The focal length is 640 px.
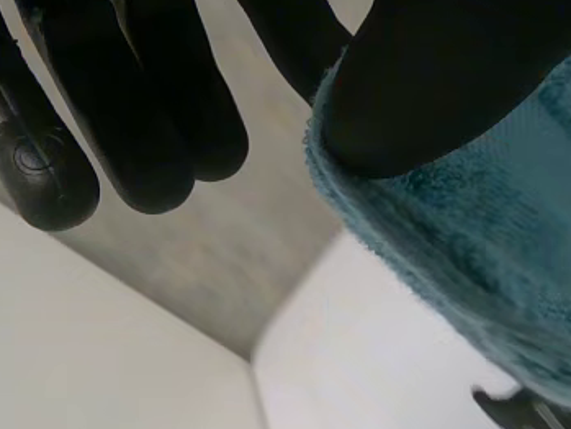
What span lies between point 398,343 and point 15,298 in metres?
0.337

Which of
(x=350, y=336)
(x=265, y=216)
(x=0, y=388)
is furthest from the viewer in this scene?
(x=265, y=216)

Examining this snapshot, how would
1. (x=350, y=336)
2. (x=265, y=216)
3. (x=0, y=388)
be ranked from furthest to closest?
(x=265, y=216)
(x=350, y=336)
(x=0, y=388)

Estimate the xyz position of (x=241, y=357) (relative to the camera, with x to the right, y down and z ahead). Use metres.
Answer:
(-0.056, 0.179, 0.798)

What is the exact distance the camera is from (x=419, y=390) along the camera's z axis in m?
0.483

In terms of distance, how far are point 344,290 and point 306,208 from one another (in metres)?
0.125

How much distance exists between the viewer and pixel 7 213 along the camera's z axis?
2.224ft

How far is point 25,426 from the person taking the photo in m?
0.439

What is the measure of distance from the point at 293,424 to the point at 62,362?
0.723ft

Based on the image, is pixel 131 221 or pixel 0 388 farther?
pixel 131 221

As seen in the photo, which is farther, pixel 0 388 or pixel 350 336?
pixel 350 336

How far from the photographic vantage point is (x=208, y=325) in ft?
2.553

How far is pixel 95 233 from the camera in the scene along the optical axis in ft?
2.375

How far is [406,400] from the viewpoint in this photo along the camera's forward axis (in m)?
0.489

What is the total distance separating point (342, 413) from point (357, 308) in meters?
0.116

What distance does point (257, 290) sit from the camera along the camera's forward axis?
2.553 feet

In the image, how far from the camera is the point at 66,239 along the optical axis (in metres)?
0.717

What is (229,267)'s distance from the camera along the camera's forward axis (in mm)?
764

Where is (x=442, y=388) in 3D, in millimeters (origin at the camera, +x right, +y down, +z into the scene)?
(110, 123, 462)

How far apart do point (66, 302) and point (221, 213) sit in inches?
8.31

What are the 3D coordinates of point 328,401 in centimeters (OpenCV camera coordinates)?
(3.7, 16.6, 57.3)

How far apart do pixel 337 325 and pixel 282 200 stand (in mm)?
176
